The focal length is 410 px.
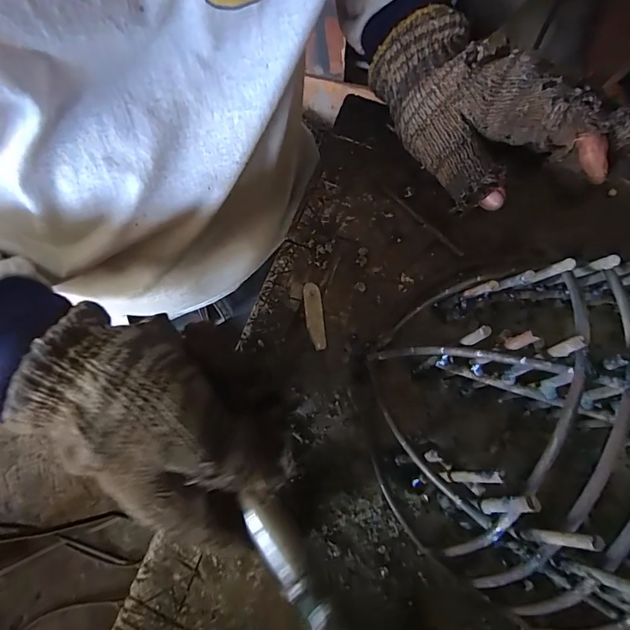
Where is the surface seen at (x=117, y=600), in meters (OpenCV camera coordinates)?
(-0.482, 0.698, 1.006)

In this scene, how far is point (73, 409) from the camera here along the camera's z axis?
175 millimetres

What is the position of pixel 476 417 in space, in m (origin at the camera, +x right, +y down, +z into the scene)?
(0.109, 0.069, 0.277)

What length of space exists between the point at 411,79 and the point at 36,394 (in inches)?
11.52

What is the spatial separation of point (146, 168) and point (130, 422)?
127 mm

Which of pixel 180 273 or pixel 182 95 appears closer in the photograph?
pixel 182 95

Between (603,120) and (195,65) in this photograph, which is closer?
(195,65)

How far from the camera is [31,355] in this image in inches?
6.78

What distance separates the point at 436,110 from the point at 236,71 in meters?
0.135

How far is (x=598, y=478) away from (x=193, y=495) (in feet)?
0.565

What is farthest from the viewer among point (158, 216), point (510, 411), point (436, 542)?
point (510, 411)

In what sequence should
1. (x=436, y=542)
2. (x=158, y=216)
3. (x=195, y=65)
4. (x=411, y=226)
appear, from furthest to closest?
(x=411, y=226) → (x=436, y=542) → (x=158, y=216) → (x=195, y=65)

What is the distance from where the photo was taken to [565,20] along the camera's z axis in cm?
81.4

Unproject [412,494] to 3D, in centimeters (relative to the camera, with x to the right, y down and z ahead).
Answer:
(6.2, 11.5, 26.3)

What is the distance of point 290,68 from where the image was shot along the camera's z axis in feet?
0.693

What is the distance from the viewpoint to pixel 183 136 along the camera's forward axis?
21.7cm

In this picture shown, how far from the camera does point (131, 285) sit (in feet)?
0.881

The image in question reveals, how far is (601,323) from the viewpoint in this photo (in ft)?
0.952

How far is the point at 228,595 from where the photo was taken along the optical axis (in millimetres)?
245

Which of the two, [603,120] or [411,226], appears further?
[411,226]

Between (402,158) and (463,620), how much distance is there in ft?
1.037

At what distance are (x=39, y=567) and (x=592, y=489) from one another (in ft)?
4.317

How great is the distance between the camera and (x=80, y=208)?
21.5 centimetres
